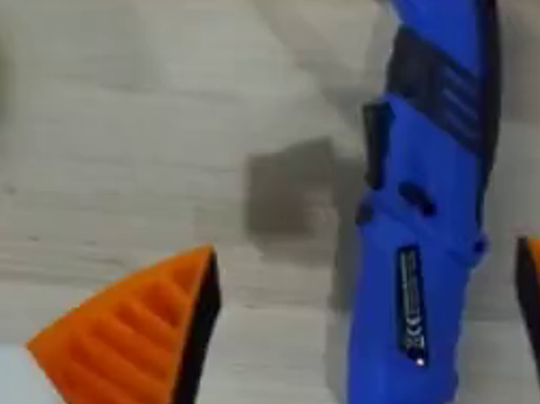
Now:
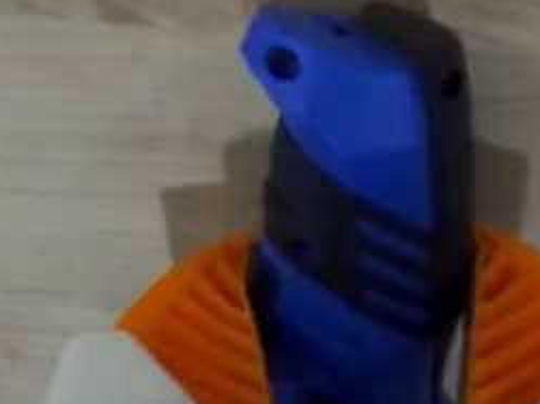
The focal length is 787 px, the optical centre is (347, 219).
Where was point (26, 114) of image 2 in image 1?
[236, 50]
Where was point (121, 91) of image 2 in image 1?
[290, 36]
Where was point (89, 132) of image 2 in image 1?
[269, 60]
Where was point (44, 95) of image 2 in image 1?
[248, 38]
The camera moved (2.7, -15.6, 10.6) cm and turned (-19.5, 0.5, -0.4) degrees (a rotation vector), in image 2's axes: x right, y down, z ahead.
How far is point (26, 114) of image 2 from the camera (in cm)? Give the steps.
In image 1: (236, 50)
Lens distortion: small
With the camera's turn undone = (236, 50) rotated by (19.5, -0.5, 0.4) degrees = (214, -267)
Disparity in y = -267 - 114 = -381 px
Pixels from centre = -267 - 219 = -486 px
Depth = (focal length * move down - pixels from centre * move ahead) / disparity = (787 * (-15.6) - (-486) * 10.6) / (-381) = (-12277.2 - (-5151.6)) / (-381) = -7125.6 / (-381) = 18.7 cm
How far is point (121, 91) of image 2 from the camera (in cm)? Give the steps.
In image 1: (290, 36)
Lens distortion: small
With the camera's turn undone = (290, 36) rotated by (19.5, -0.5, 0.4) degrees = (276, -285)
Disparity in y = -285 - 91 = -376 px
Pixels from centre = -285 - 219 = -504 px
Depth = (focal length * move down - pixels from centre * move ahead) / disparity = (787 * (-15.6) - (-504) * 10.6) / (-376) = (-12277.2 - (-5342.4)) / (-376) = -6934.8 / (-376) = 18.4 cm
